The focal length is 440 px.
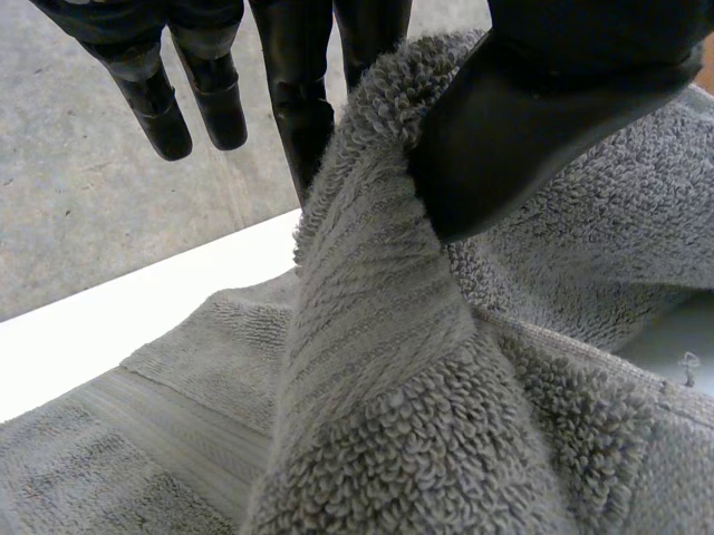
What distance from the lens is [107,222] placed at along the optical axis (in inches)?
22.66

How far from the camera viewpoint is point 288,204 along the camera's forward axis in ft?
2.383

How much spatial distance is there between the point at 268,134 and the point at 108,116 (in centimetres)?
22.1

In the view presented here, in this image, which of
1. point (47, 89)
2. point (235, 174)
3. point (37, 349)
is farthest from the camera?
point (235, 174)

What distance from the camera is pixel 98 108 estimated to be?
547 mm

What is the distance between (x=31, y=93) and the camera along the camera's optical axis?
1.663 feet

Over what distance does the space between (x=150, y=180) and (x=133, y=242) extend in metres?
0.089

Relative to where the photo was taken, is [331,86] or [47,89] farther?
[331,86]

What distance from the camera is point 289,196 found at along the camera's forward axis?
72.6 cm

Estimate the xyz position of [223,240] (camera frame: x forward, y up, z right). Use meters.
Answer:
(0.649, 0.046, -0.199)

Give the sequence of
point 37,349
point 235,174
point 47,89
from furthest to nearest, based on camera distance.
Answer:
point 235,174 > point 47,89 > point 37,349

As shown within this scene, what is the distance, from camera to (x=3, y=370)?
0.384 meters

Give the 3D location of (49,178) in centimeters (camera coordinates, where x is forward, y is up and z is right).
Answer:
(53.1, 11.3, -37.7)

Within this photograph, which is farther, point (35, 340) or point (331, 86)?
point (331, 86)

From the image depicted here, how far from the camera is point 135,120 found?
1.885 ft

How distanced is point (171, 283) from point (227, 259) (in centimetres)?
7.3

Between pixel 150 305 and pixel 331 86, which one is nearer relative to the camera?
pixel 150 305

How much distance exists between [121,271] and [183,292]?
18.5 cm

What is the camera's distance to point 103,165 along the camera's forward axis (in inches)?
22.10

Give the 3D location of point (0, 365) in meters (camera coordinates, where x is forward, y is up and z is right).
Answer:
(0.396, -0.086, -0.327)

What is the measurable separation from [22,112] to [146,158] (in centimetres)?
13.8

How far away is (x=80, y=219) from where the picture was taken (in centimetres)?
55.7

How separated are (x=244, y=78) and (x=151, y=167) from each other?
0.633 feet
